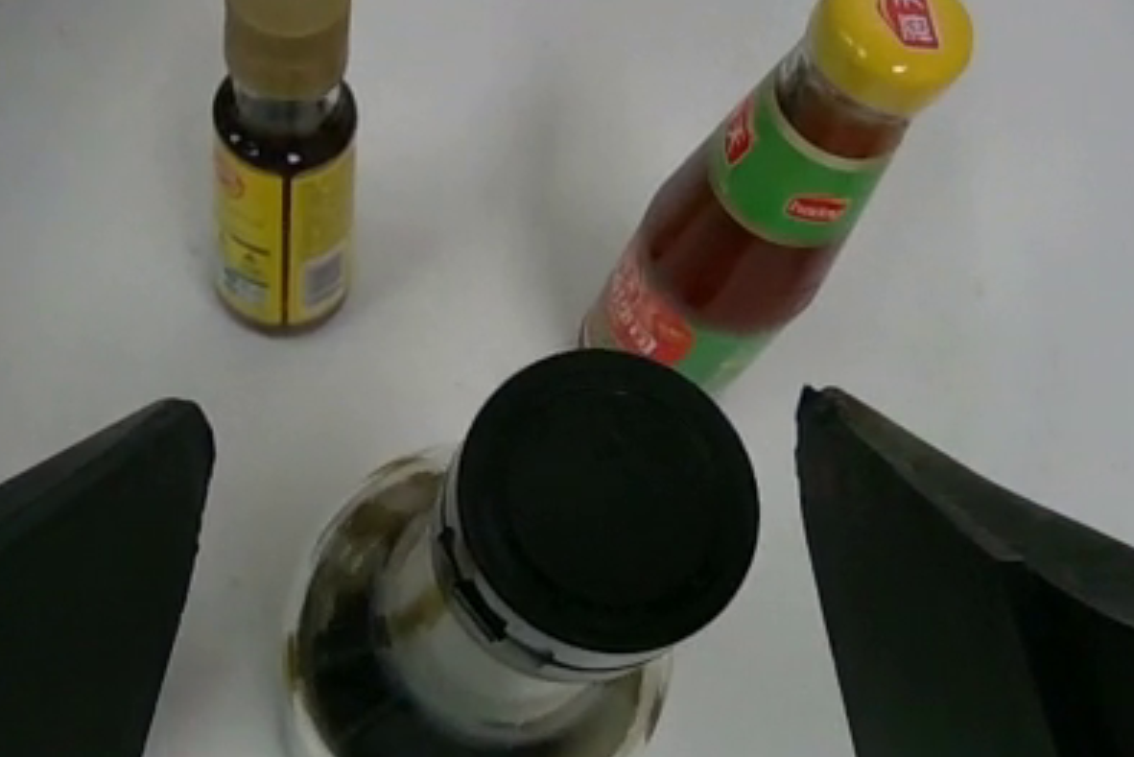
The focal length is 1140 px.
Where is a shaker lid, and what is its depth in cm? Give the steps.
Location: (602, 484)
Edges: (456, 502), (755, 502)
Apparent span = 755 − 456 = 299 px
Actual span ≈ 3.2 cm
Depth = focal length × actual span / apparent span = 1140 × 3.2 / 299 = 12.2 cm
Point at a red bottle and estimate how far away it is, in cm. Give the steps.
Location: (744, 231)
Edges: (715, 131), (852, 221)
Apparent span = √((852 − 715)² + (221 − 131)²) = 164 px
Actual span ≈ 3.9 cm
Depth = focal length × actual span / apparent span = 1140 × 3.9 / 164 = 27.1 cm
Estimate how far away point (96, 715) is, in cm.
11.4
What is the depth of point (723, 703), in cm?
34.8
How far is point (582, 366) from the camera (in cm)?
12.1
